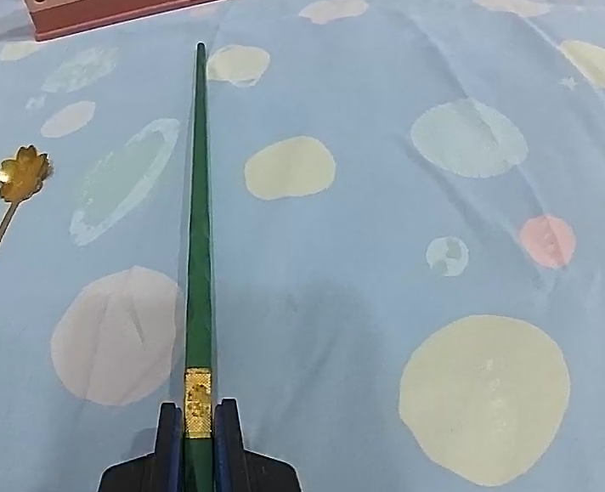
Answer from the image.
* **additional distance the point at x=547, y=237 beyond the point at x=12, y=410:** 2.4cm
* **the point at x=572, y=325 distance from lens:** 13.6cm
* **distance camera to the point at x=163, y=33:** 29.6cm
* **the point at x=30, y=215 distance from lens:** 19.6cm
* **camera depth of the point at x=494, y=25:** 26.1cm
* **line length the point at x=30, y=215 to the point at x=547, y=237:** 19.5cm
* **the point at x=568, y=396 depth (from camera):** 12.2cm
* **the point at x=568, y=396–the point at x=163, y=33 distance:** 28.5cm
